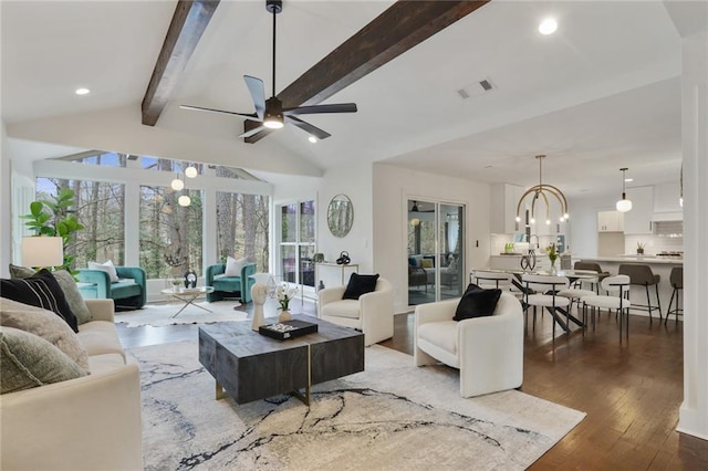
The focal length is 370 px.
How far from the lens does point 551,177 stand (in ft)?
23.7

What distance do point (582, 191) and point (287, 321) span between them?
8.75 metres

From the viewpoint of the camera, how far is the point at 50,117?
4.57 m

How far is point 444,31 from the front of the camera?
326 centimetres

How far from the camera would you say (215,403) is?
110 inches

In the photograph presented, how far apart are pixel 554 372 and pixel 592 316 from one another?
267 cm

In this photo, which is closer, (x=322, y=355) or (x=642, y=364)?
(x=322, y=355)

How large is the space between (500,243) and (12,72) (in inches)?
317

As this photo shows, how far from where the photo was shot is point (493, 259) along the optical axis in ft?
26.1

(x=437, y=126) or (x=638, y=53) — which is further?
(x=437, y=126)

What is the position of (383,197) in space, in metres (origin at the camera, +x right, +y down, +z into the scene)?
(0.49, -0.64, 6.18)

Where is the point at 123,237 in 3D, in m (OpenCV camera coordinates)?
(-4.45, 0.03, 7.16)

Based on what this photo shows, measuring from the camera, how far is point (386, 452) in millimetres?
2148

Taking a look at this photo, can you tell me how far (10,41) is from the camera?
8.95 feet

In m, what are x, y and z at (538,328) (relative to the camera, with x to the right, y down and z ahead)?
(2.51, 1.27, 5.05)

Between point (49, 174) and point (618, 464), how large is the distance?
8425mm

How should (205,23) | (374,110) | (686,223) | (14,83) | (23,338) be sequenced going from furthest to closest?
(374,110)
(14,83)
(205,23)
(686,223)
(23,338)

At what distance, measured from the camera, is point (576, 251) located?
1024cm

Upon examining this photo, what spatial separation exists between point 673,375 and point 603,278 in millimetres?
2334

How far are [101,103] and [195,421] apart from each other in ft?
13.8

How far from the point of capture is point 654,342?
441 cm

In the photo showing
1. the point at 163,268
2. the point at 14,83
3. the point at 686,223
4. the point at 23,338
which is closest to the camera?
the point at 23,338

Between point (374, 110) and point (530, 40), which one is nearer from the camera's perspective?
point (530, 40)
